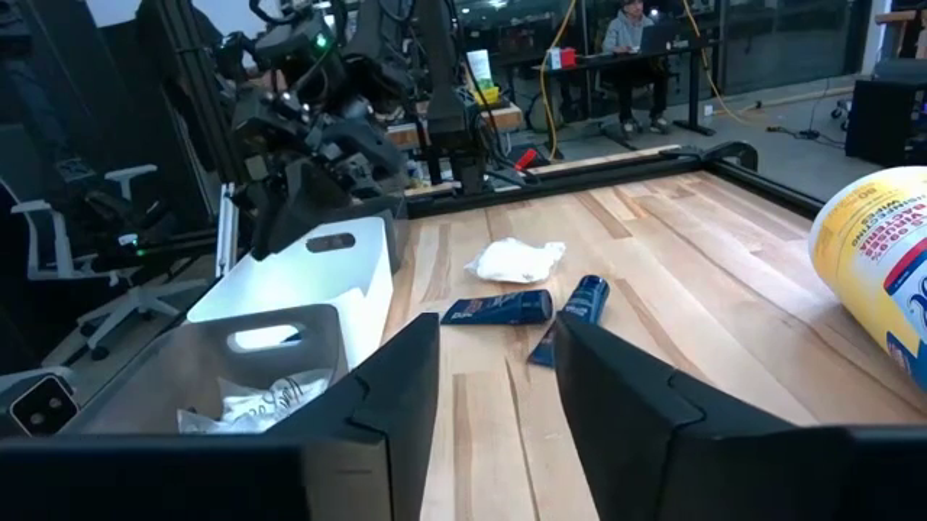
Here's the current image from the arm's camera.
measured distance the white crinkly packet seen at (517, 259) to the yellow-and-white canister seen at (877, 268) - 11.7 inches
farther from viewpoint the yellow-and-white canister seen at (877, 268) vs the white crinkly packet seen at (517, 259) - the white crinkly packet
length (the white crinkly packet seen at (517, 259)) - 3.4 inches
